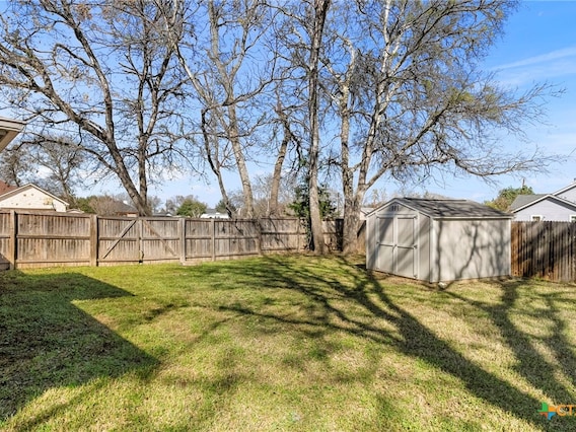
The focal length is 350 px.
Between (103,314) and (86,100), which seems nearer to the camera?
(103,314)

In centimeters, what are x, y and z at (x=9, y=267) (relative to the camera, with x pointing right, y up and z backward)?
(-728, -134, -939)

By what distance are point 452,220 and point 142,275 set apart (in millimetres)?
8100

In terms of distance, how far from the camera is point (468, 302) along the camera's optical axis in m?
6.53

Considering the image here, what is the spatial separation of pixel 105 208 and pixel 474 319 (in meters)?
41.7

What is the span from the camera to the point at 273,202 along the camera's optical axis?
713 inches

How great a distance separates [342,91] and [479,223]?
9256mm

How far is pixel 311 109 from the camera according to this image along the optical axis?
48.2ft

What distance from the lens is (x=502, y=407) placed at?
2828mm

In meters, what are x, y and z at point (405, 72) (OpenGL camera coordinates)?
(4.67, 5.71, -13.73)

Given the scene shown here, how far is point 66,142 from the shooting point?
45.2ft

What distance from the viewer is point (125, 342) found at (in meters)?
4.26

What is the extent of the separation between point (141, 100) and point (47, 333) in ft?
38.8

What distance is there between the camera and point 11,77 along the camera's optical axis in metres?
11.3

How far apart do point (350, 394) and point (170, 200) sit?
201 ft

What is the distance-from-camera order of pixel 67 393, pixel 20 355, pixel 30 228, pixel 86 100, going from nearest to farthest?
pixel 67 393 < pixel 20 355 < pixel 30 228 < pixel 86 100

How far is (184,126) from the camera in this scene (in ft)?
49.6

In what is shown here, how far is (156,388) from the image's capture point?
315 centimetres

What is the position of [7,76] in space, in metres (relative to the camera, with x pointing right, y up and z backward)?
(-8.79, 4.38, -11.27)

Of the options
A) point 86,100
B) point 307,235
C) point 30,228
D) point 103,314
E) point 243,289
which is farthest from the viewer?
point 307,235

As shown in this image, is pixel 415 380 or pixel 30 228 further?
pixel 30 228

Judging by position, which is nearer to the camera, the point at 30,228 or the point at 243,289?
the point at 243,289

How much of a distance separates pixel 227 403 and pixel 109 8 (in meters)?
13.3
